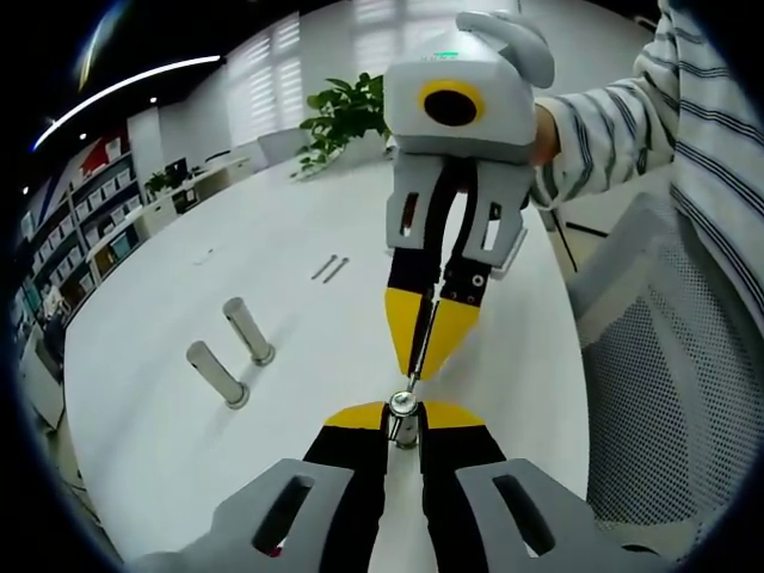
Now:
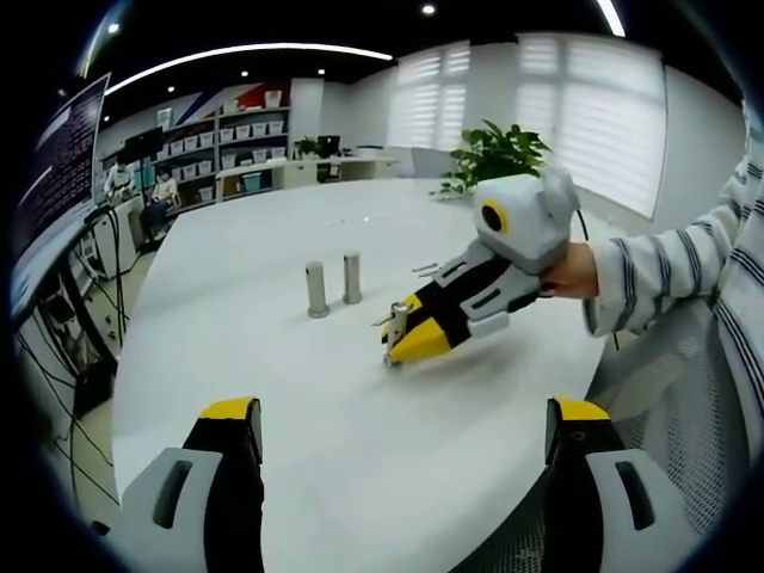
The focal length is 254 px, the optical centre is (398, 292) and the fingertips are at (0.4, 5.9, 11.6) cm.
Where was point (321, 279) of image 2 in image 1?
[214, 360]
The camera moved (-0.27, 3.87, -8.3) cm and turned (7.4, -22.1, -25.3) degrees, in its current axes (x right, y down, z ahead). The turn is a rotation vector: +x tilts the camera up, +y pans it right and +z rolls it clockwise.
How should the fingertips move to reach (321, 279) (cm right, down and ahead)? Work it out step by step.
Same point in image 1: (214, 360)
Lens distortion: significant, but it mostly cancels in the depth
With the camera's turn undone = (214, 360) rotated by (-7.4, 22.1, 25.3) degrees = (316, 326)
Shift in y = 326 - 279 = 47 px
Pixels from centre = 326 - 292 = 34 px
Depth = (focal length × move down - pixels from centre × move ahead) / shift = (254 × 3.87 - 34 × (-8.3)) / 47 = (982.98 - (-282.2)) / 47 = 1265.18 / 47 = 26.9 cm
Right of the camera ≈ -8.4 cm
Down from the camera ≈ -1.5 cm
From the fingertips = (right, down, depth) - fingertips = (-8.4, -1.5, 26.9) - (0.4, 5.9, 11.6) = (-8.8, -7.4, 15.3) cm
Would closing now pinch that exact spot? no
